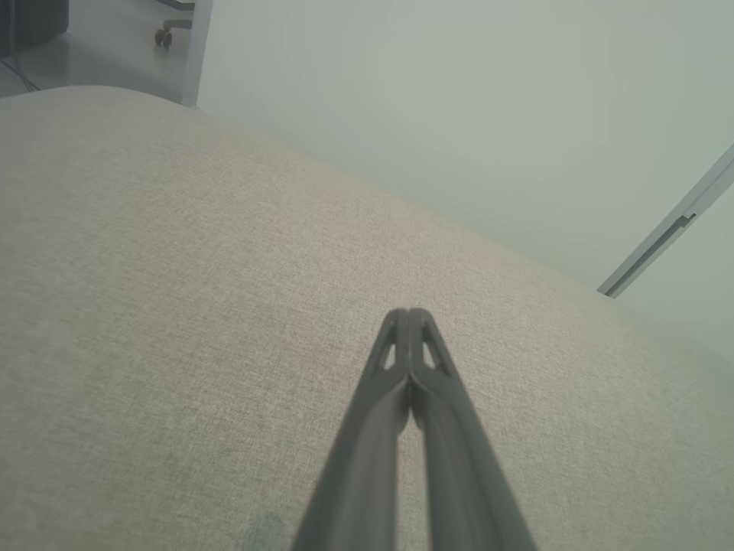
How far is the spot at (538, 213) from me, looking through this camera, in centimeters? 75.6 cm
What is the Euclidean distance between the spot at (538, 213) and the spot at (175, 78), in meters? 1.616 m
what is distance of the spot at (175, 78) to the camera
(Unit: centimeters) 167.1 cm
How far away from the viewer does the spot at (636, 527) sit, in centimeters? 20.8 cm
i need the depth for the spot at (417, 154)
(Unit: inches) 28.6 in
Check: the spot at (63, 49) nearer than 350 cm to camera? Yes
